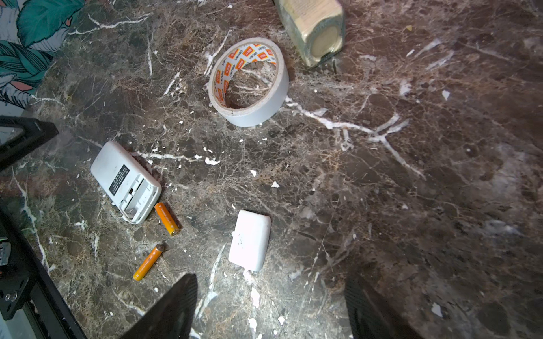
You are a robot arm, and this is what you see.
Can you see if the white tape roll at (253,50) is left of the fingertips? yep
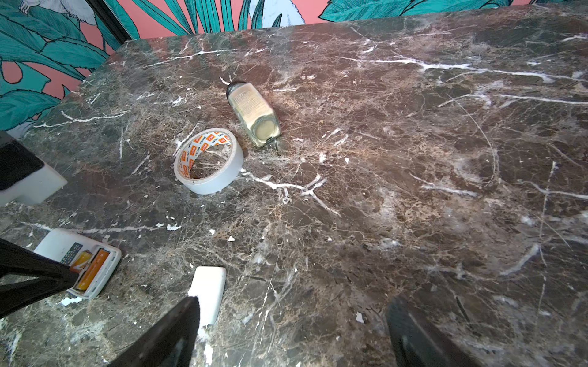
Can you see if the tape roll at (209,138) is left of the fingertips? yep
